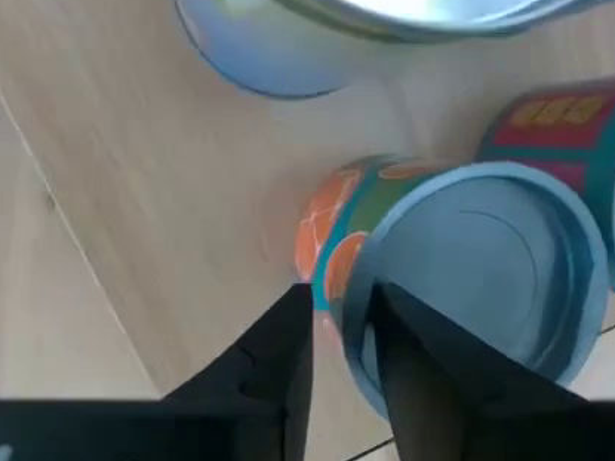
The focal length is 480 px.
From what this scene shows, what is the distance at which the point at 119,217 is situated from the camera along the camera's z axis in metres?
0.13

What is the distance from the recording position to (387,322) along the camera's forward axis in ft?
0.27

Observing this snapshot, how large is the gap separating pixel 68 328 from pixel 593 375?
233 mm

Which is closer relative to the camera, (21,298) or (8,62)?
(8,62)

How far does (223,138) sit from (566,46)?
4.82 inches

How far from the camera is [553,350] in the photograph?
0.11 m

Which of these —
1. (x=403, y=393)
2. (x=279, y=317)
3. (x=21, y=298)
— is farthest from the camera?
(x=21, y=298)

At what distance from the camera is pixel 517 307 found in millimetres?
110

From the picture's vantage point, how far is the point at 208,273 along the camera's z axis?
0.14 metres

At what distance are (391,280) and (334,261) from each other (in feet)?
0.05

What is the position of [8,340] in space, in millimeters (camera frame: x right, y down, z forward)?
(-108, 40, 172)

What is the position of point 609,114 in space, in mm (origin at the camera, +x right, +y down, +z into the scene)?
(71, -27, 113)

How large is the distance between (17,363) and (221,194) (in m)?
0.11

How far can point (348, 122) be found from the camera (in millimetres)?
141

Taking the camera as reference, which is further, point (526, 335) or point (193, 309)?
point (193, 309)

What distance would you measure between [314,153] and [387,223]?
0.170 feet

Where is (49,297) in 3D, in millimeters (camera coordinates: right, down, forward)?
(-94, 24, 173)

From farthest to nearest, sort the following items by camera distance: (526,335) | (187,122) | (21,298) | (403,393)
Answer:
1. (21,298)
2. (187,122)
3. (526,335)
4. (403,393)

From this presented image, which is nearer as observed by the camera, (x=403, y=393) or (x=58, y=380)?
(x=403, y=393)

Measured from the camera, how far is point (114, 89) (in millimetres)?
127

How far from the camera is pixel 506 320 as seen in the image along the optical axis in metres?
0.11

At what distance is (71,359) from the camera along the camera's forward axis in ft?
0.58

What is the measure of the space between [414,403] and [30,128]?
0.12 m
